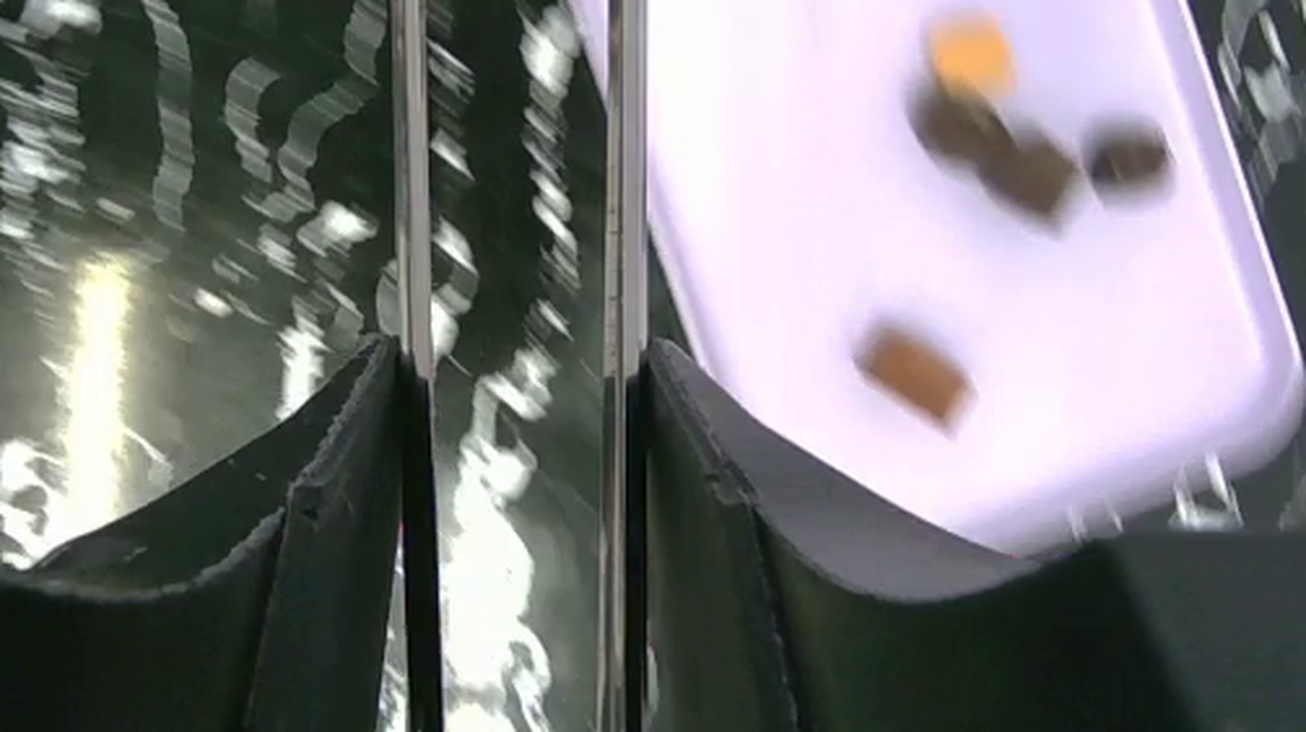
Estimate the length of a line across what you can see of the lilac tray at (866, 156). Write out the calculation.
Physical span ≈ 22.2 cm
Edge pixels: (654, 225), (1197, 49)
Apparent span = √((1197 − 654)² + (225 − 49)²) = 571 px
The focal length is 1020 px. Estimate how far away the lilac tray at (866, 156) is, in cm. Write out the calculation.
Distance = focal length × physical span / apparent span = 1020 × 22.2 / 571 = 39.7 cm
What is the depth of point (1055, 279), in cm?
38.9
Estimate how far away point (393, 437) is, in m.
0.133
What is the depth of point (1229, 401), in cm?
39.3
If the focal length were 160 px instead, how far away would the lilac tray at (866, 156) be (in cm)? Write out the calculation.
Distance = focal length × physical span / apparent span = 160 × 22.2 / 571 = 6.2 cm
